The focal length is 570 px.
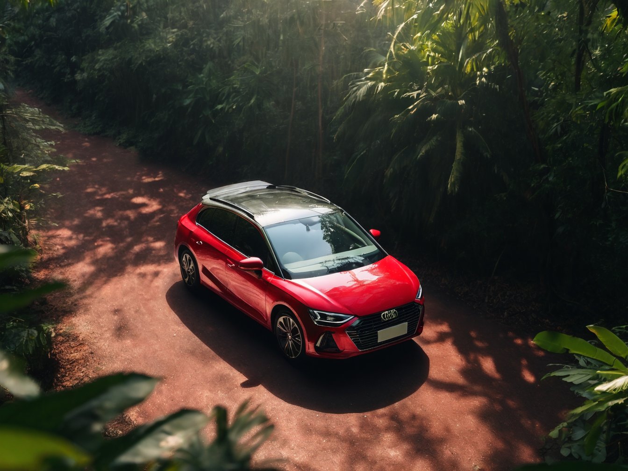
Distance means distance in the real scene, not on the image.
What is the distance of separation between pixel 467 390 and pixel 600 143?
369 centimetres

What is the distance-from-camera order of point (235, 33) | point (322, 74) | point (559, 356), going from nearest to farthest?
point (559, 356) → point (322, 74) → point (235, 33)

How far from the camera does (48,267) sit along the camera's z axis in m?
10.4

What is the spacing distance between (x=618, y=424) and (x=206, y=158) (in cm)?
1495

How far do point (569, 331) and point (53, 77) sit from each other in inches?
993

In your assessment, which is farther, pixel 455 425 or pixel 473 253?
pixel 473 253

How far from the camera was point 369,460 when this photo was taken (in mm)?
5637

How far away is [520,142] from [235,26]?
405 inches

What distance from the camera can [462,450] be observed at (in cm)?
584

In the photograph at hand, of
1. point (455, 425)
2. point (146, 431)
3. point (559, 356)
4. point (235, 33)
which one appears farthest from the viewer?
point (235, 33)

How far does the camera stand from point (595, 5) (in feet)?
24.7

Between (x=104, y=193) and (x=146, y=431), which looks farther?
(x=104, y=193)

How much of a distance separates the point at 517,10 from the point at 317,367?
5875 mm

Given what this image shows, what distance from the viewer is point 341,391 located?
6.86 m

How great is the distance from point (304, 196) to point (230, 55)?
950cm

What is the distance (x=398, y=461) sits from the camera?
564 cm

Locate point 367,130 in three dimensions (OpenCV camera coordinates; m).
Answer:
(1.00, -1.95, 10.70)

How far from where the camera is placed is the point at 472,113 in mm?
9531

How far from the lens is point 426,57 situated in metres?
10.3

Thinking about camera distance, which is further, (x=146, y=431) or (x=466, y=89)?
(x=466, y=89)

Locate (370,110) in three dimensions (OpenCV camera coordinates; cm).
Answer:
(109, -240, 1101)

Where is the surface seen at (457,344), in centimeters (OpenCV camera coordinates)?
(201, 152, 806)

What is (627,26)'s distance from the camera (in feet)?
21.1
